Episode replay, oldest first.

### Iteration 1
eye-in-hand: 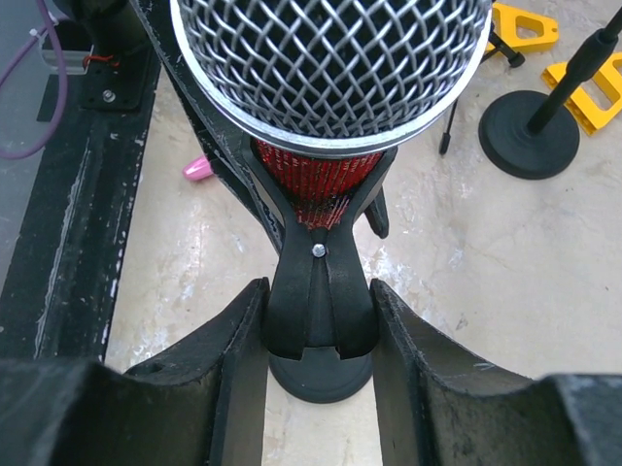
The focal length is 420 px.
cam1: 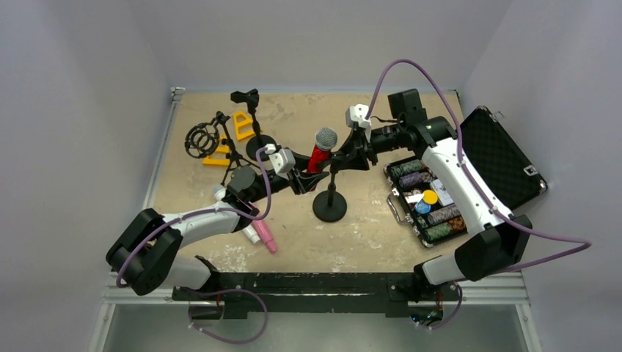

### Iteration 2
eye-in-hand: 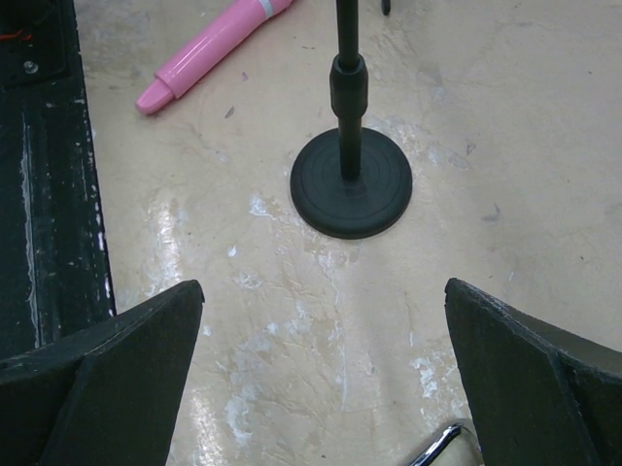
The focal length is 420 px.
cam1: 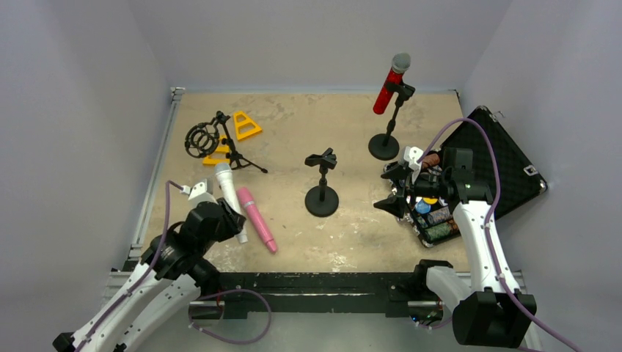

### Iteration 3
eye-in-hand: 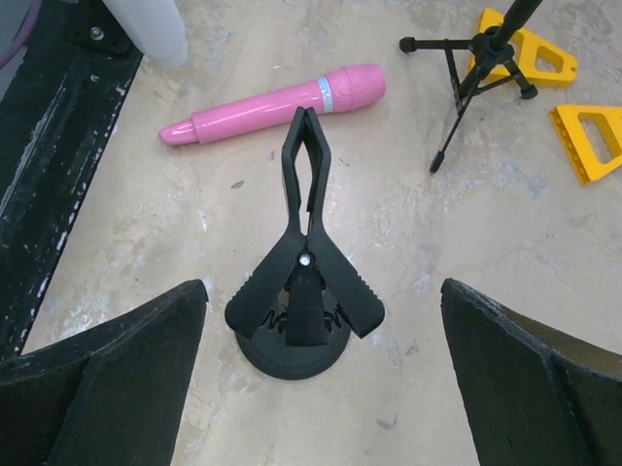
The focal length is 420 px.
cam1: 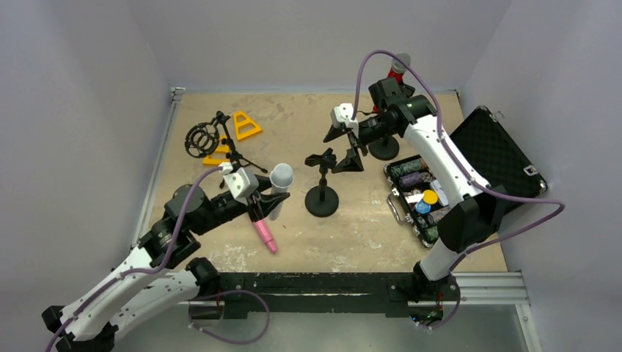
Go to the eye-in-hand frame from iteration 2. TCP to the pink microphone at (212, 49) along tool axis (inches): 13.7
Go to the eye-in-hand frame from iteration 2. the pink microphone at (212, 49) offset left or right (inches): left: 4.4
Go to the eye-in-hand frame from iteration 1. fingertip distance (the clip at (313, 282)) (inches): 1.0
